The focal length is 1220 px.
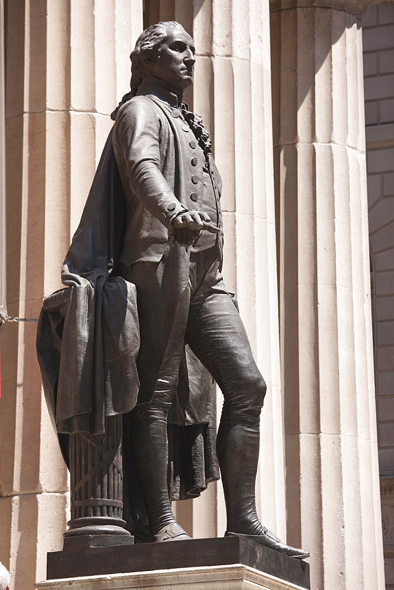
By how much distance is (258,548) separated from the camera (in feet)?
22.0

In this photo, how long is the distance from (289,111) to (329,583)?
21.6 feet

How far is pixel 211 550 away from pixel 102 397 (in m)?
1.08

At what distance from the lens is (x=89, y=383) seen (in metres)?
6.92

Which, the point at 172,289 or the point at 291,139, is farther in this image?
the point at 291,139

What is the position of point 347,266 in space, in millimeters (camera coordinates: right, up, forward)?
(2036, 380, 16484)

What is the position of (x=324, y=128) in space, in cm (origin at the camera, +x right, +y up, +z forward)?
(178, 233, 1700)

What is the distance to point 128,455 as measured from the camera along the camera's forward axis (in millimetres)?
7191

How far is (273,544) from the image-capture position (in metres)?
7.05

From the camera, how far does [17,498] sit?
1080 cm

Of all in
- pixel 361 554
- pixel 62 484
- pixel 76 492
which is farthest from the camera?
pixel 361 554

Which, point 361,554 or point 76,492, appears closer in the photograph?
point 76,492

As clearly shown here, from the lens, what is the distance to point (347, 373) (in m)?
16.0

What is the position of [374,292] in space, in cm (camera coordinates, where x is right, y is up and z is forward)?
(384, 6, 2634)

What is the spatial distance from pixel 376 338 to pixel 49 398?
63.3 ft

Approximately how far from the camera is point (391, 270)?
26344 millimetres

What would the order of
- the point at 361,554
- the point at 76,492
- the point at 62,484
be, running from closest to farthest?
the point at 76,492 < the point at 62,484 < the point at 361,554

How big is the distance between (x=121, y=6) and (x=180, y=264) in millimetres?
5385

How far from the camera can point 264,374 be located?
13.2 meters

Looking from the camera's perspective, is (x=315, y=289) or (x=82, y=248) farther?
(x=315, y=289)

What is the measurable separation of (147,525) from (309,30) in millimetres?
11603

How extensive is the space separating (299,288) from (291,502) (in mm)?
2900

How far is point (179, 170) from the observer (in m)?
7.51
